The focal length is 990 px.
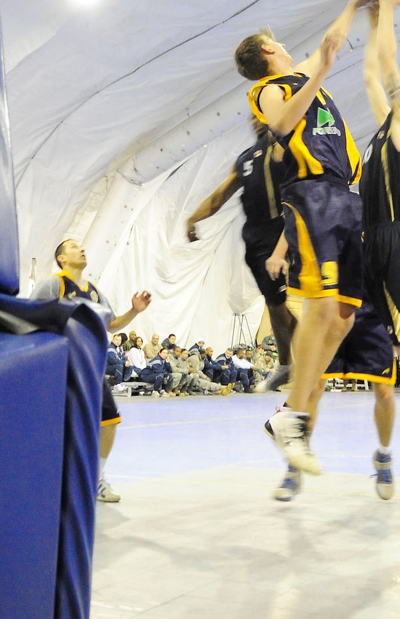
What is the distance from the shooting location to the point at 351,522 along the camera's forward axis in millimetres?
5951

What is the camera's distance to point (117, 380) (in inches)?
733

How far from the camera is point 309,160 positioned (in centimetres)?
487

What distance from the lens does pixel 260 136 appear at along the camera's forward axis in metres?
5.56

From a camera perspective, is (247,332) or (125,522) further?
(247,332)

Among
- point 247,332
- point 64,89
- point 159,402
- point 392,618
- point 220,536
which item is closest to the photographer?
point 392,618

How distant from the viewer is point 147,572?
15.5 feet

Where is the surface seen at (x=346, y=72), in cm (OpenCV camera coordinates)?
(272, -442, 1799)

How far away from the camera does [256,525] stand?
5.87 meters

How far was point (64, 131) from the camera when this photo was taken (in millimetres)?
15508

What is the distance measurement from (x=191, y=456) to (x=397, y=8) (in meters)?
9.22

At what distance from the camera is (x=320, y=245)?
4.76 m

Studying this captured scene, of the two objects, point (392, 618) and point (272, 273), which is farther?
point (272, 273)

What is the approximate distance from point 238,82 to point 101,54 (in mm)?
3421

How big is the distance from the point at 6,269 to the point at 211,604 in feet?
7.83

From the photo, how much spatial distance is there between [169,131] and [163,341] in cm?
519

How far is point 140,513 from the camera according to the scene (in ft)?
20.7

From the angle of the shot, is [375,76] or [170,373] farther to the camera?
[170,373]

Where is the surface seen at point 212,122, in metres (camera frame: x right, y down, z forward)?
(0.22, -3.22, 16.90)

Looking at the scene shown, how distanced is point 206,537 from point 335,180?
2.06 m

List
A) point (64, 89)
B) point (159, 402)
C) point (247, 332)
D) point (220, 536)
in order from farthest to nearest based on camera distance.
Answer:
1. point (247, 332)
2. point (159, 402)
3. point (64, 89)
4. point (220, 536)

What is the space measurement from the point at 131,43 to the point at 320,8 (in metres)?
3.19

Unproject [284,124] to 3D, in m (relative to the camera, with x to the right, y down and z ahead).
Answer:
(0.40, -0.87, 4.57)
